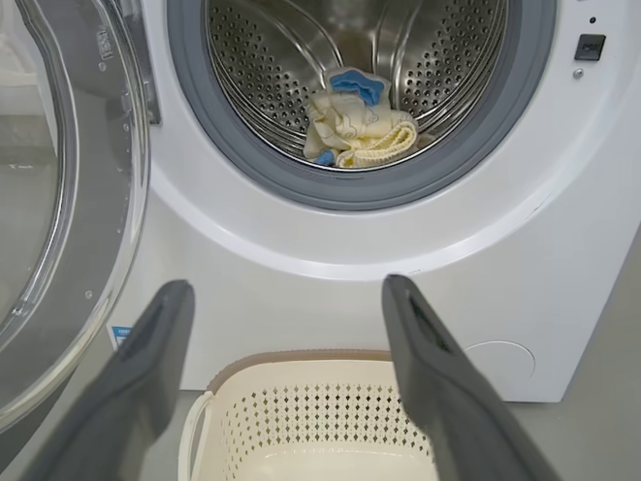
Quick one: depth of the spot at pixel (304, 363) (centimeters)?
About 54 cm.
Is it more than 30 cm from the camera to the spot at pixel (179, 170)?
Yes.
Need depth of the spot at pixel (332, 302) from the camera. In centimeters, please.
About 54 cm.
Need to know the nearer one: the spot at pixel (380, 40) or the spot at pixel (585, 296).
The spot at pixel (585, 296).
